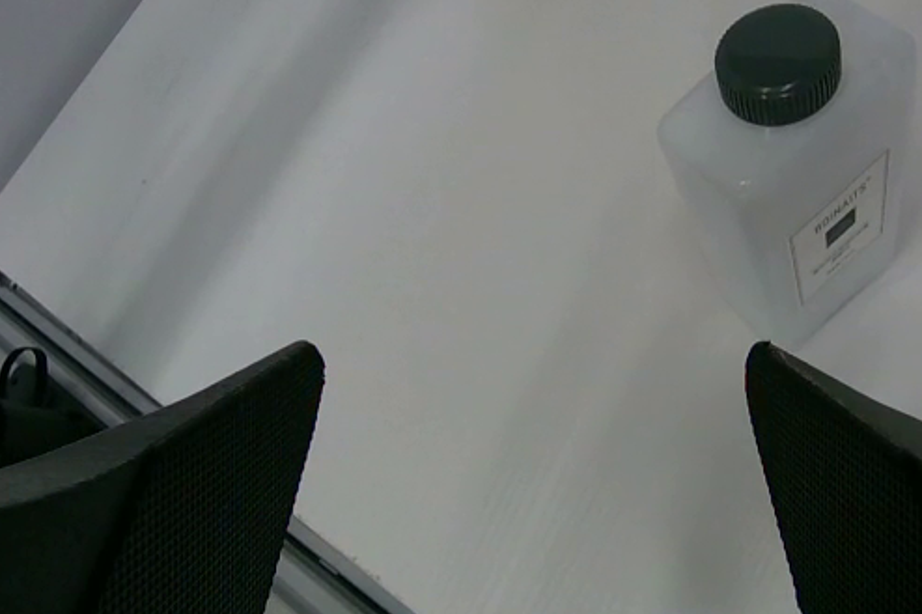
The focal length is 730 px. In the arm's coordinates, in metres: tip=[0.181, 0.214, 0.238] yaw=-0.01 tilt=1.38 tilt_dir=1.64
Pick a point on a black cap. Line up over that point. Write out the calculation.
Black cap: at (779, 60)
Where the gripper would land: (729, 512)
Offset right in the picture ≈ 0.058 m
Offset up in the picture ≈ 0.096 m
Picture right, in the arm's axes = (cos(yaw), sin(yaw)) = (cos(-0.01), sin(-0.01)) = (1.000, -0.010)
Picture up, in the arm's axes = (-sin(yaw), cos(yaw)) = (0.010, 1.000)
Move = offset right · picture right + offset up · picture up = 0.058 · (1.000, -0.010) + 0.096 · (0.010, 1.000) = (0.059, 0.095) m
Target = tip + move = (0.181, 0.214) + (0.059, 0.095) = (0.240, 0.309) m
Distance to move = √(0.059² + 0.095²) = 0.112 m
Lined up before moving (within 0.02 m)? 0.112 ≥ 0.02, so no
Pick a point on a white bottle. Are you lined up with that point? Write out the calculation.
White bottle: at (782, 144)
Where the gripper would land: (729, 512)
Offset right in the picture ≈ 0.054 m
Offset up in the picture ≈ 0.079 m
Picture right, in the arm's axes = (cos(yaw), sin(yaw)) = (cos(-0.01), sin(-0.01)) = (1.000, -0.010)
Picture up, in the arm's axes = (-sin(yaw), cos(yaw)) = (0.010, 1.000)
Move = offset right · picture right + offset up · picture up = 0.054 · (1.000, -0.010) + 0.079 · (0.010, 1.000) = (0.055, 0.078) m
Target = tip + move = (0.181, 0.214) + (0.055, 0.078) = (0.236, 0.292) m
Distance to move = √(0.055² + 0.078²) = 0.095 m
Lined up (within 0.02 m)? 0.095 ≥ 0.02, so no
